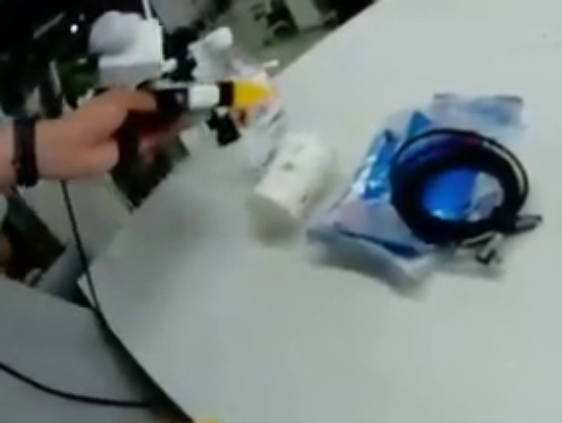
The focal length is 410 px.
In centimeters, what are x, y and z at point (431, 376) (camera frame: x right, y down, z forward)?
(8.5, 9.9, 21.9)

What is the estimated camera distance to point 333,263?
1.098 feet

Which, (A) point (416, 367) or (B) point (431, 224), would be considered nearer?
(A) point (416, 367)

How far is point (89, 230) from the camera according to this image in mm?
1671

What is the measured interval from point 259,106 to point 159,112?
0.368 ft

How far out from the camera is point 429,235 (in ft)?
0.889

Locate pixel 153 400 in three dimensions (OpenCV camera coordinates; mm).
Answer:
(-135, 177, 364)

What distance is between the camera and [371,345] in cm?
25.8

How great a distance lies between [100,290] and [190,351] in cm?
25.3

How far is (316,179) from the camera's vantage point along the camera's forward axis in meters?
0.391

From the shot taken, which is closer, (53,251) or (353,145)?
(353,145)

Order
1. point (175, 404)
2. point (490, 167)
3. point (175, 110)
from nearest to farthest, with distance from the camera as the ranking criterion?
point (490, 167) → point (175, 404) → point (175, 110)

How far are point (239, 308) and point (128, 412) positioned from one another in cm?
15.2

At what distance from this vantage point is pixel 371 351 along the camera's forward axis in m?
0.255

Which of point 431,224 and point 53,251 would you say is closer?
point 431,224

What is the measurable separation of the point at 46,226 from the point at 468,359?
6.390 ft

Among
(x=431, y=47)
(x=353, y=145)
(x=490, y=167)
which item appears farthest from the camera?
(x=431, y=47)

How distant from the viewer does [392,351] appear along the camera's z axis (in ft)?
0.808

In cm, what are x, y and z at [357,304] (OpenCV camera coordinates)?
(5.4, 6.7, 29.0)

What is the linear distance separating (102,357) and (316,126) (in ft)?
1.268

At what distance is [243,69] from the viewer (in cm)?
44.1

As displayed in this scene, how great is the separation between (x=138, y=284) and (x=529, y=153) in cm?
45.1

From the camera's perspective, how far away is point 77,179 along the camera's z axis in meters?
0.372
